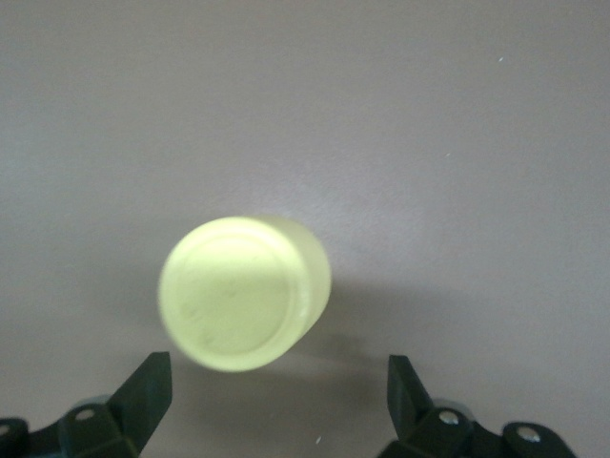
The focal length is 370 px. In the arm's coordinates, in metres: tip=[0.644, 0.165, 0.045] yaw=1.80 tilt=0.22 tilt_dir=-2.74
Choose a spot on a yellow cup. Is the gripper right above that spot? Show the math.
Yellow cup: at (244, 283)
Spot straight below the gripper: (291, 342)
Offset right in the picture: about -0.010 m
Offset up in the picture: about 0.038 m
Picture right, in the arm's axes = (cos(yaw), sin(yaw)) = (cos(1.80), sin(1.80)) = (-0.227, 0.974)
Picture up, in the arm's axes = (-sin(yaw), cos(yaw)) = (-0.974, -0.227)
Move = offset right * picture right + offset up * picture up = -0.010 * (-0.227, 0.974) + 0.038 * (-0.974, -0.227) = (-0.035, -0.018) m
New position = tip + move = (0.644, 0.165) + (-0.035, -0.018) = (0.609, 0.147) m
Length of the move = sqrt((-0.035)^2 + (-0.018)^2) = 0.039 m
Lined up (within 0.02 m)? 0.039 >= 0.02, so no
